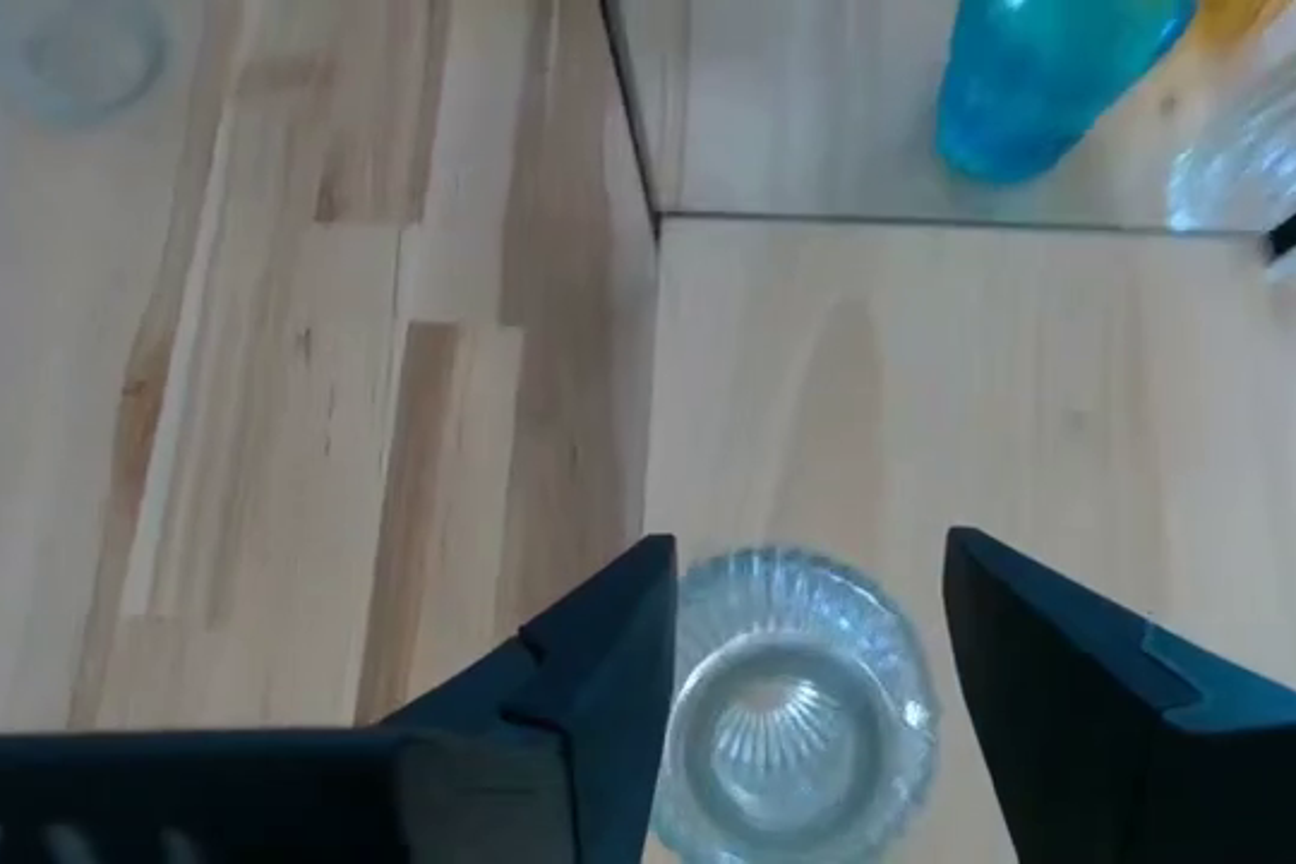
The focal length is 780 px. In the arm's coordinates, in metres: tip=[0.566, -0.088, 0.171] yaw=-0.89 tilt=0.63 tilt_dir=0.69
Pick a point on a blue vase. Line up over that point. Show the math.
Blue vase: pixel (1047, 56)
Spot straight below the gripper: (775, 615)
Gap right in the image: about 0.081 m
Gap up in the image: about 0.161 m
Image right, in the arm's axes = (cos(yaw), sin(yaw)) = (cos(-0.89), sin(-0.89)) = (0.629, -0.777)
Image up, in the arm's axes = (-sin(yaw), cos(yaw)) = (0.777, 0.629)
Move = gap right * image right + gap up * image up = 0.081 * (0.629, -0.777) + 0.161 * (0.777, 0.629) = (0.176, 0.038) m
New position = tip + move = (0.566, -0.088) + (0.176, 0.038) = (0.742, -0.050) m
Distance to move = sqrt(0.176^2 + 0.038^2) = 0.180 m
Lined up to begin with (within 0.02 m)? 0.180 >= 0.02, so no
